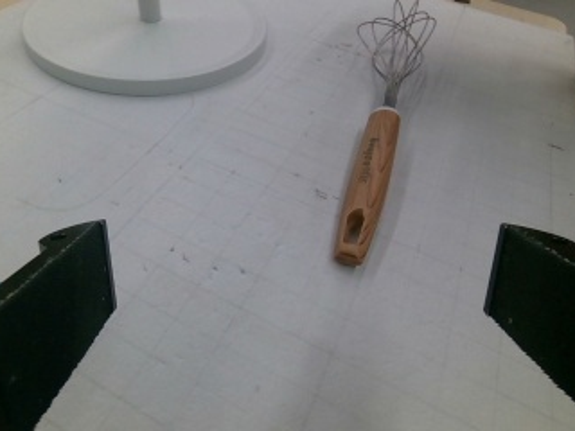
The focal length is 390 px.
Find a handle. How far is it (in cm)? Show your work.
Pixel: (372, 164)
Edge pixels: (349, 181), (385, 191)
Size in pixels = √((385 − 349)² + (191 − 181)²) = 37 px
True size ≈ 2.1 cm
Distance = focal length × true size / size in pixels = 390 × 2.1 / 37 = 22.1 cm
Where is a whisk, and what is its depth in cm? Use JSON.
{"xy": [394, 36], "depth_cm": 40.0}
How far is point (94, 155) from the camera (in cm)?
24.8
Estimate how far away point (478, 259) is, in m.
0.222
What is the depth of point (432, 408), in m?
0.167
